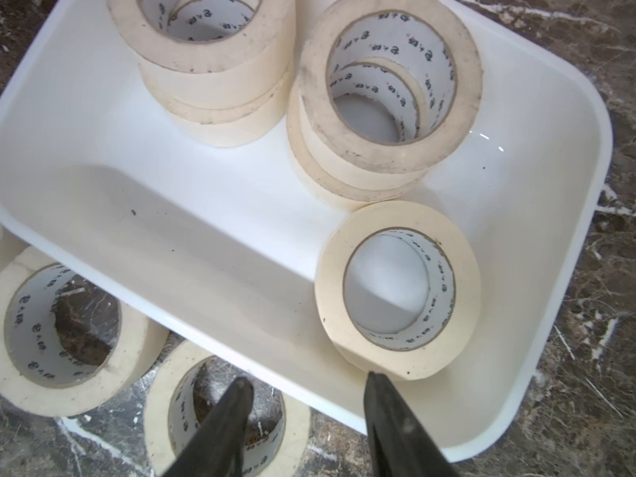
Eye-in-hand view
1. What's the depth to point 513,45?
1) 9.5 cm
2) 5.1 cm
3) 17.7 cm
3) 17.7 cm
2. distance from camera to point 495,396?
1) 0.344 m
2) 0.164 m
2) 0.164 m
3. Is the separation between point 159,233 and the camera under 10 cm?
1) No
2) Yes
1) No
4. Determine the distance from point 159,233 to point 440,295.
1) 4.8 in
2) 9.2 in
2) 9.2 in
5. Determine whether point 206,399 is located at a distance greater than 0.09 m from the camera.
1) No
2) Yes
2) Yes
